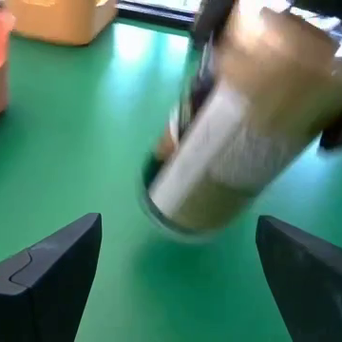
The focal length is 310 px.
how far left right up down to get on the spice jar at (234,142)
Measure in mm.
Right by 19 millimetres and up by 29 millimetres.

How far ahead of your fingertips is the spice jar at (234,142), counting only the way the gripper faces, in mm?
Approximately 8 millimetres.

